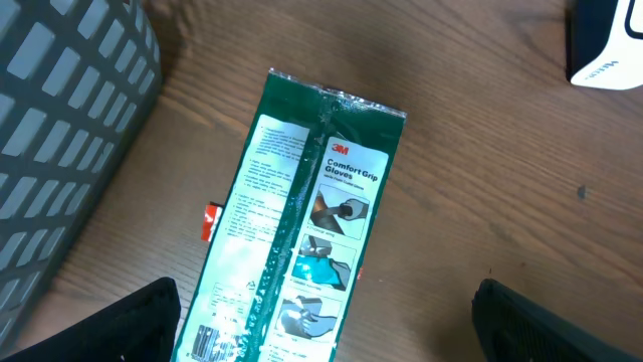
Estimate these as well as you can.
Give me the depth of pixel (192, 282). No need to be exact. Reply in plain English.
Pixel (192, 282) appears at a camera distance of 0.30 meters.
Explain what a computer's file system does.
A file system organizes how data is stored, named and retrieved on a storage device.
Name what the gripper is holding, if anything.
Nothing
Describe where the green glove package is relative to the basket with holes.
The green glove package is to the right of the basket.
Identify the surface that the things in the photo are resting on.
A brown wooden surface
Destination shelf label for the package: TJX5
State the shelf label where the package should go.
TJX5
